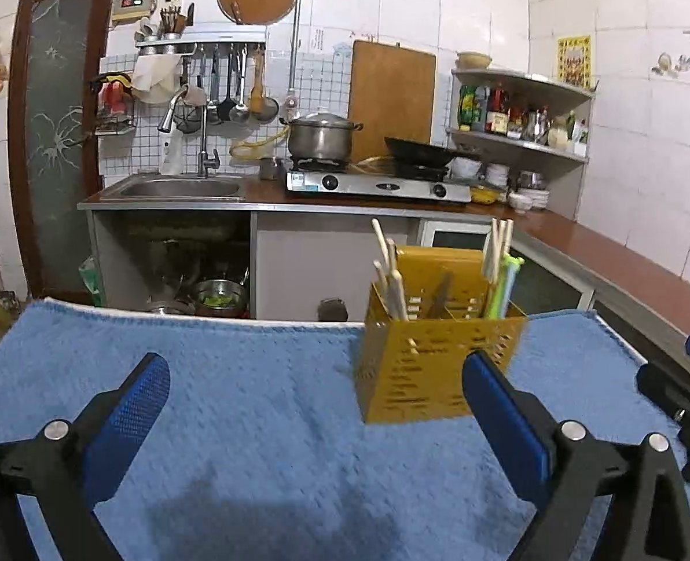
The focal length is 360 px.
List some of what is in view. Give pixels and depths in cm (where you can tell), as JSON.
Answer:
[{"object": "lidded pot", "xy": [321, 135], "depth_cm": 121.2}, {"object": "two-burner gas stove", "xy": [378, 186], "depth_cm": 121.9}, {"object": "steel sink", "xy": [178, 189]}]

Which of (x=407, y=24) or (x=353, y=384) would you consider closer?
(x=353, y=384)

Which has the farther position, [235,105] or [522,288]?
[235,105]

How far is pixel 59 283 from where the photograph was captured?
1.608 m

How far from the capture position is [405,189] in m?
1.249

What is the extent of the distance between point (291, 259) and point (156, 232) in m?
0.498

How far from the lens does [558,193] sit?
1567 millimetres

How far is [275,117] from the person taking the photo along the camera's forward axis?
1472 mm

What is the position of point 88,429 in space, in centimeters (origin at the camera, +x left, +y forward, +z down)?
(5.8, 6.1, 3.6)

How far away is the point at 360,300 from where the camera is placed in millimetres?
1413

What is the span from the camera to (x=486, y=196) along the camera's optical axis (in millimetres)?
1468

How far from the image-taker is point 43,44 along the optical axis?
1015mm

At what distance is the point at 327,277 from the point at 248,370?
3.085 ft

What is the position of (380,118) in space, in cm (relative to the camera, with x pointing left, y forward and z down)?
(-18.1, 157.7, -76.6)

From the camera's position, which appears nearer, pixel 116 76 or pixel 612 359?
pixel 612 359

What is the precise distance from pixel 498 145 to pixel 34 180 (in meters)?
2.535

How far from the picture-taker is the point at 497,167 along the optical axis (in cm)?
167.2

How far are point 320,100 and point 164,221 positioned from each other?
2.982 ft
